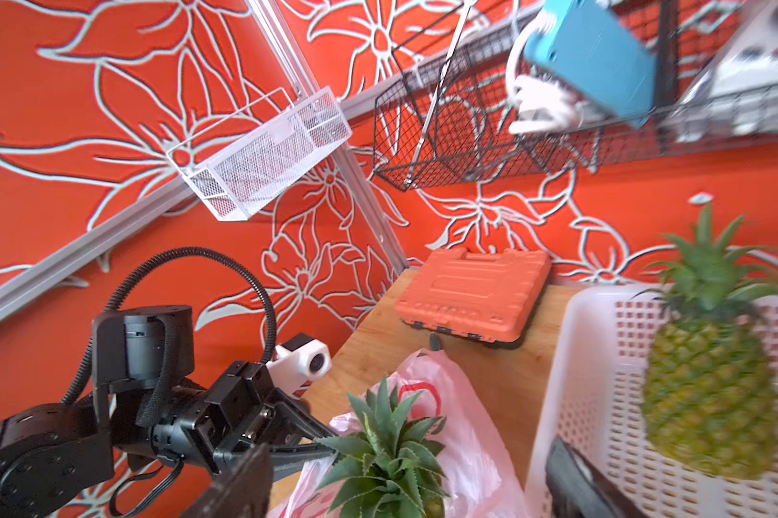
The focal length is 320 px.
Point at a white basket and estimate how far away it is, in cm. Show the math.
Pixel: (244, 176)
Edges: (195, 191), (340, 108)
Size in the image = √((340 - 195)² + (191 - 108)²) = 167 px
True size ≈ 27.7 cm
Distance from the camera = focal length × true size / size in the image = 320 × 27.7 / 167 = 53.1 cm
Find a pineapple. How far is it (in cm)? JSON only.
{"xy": [709, 413], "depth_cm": 29.4}
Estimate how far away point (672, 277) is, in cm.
33.5
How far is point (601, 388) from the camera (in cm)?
41.9
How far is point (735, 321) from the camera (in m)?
0.301
